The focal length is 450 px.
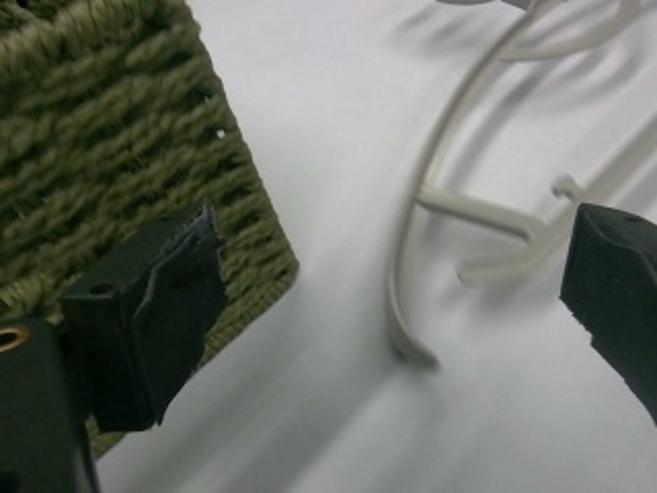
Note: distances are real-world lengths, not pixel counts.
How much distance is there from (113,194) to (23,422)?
0.078 metres

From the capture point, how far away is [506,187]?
20.3cm

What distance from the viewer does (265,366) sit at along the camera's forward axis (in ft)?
0.560

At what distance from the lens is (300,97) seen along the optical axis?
11.33 inches

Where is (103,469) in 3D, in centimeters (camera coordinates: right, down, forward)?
(-7.7, 7.6, 15.8)

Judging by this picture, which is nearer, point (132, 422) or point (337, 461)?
point (132, 422)

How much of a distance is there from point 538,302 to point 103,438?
0.162 m

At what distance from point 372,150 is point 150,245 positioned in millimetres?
173

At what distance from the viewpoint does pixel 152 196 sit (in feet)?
0.430

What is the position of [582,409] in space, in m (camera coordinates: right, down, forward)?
(0.082, 0.053, 0.138)

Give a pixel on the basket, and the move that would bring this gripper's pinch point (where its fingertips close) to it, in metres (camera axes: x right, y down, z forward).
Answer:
[52, 155], offset (-0.082, -0.023, -0.002)

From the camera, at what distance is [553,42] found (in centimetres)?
27.6

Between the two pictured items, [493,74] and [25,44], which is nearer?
[25,44]

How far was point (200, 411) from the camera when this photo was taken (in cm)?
16.4

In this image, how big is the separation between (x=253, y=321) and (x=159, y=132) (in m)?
0.088

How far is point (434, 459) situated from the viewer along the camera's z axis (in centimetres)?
13.8

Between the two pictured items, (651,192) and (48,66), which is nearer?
(48,66)

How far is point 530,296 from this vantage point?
0.546ft
